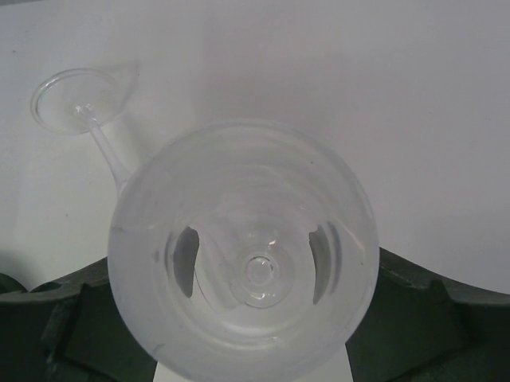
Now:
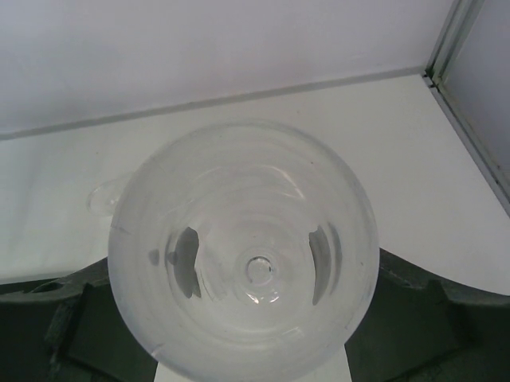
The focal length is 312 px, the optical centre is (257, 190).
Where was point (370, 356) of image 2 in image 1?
on the gripper
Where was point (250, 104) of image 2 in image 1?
out of view
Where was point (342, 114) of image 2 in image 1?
out of view
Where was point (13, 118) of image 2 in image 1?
out of view
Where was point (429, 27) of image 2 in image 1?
out of view
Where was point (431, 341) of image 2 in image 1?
on the gripper
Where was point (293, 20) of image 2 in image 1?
out of view
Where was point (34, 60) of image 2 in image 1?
out of view
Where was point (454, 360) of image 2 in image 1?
on the gripper
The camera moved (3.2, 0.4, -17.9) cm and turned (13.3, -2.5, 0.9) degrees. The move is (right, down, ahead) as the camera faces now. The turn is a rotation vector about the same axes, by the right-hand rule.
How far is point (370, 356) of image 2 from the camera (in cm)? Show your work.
Same point in image 1: it moves with the camera, so can't triangulate
Depth by eye ≈ 9.4 cm
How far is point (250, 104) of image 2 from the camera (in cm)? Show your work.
Same point in image 1: out of view, so can't triangulate
Depth by eye ≈ 57.2 cm
